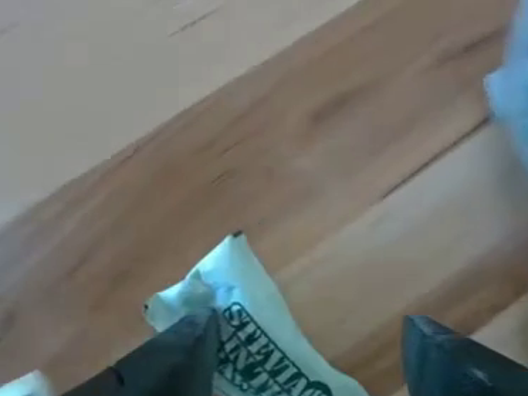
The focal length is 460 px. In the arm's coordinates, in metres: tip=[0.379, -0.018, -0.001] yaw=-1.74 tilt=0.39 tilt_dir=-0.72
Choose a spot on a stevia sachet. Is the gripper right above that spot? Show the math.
Stevia sachet: pixel (270, 369)
Going straight down, the gripper lands at: (315, 337)
Error right in the image ~ -0.011 m
Error up in the image ~ -0.007 m
Image right, in the arm's axes = (cos(yaw), sin(yaw)) = (cos(-1.74), sin(-1.74)) = (-0.168, -0.986)
Image up, in the arm's axes = (-sin(yaw), cos(yaw)) = (0.986, -0.168)
Move = error right * image right + error up * image up = -0.011 * (-0.168, -0.986) + (-0.007) * (0.986, -0.168) = (-0.005, 0.012) m
Target = tip + move = (0.379, -0.018) + (-0.005, 0.012) = (0.374, -0.006) m
Length of the move = sqrt((-0.005)**2 + 0.012**2) = 0.013 m
Lined up (within 0.02 m)? 0.013 < 0.02, so yes
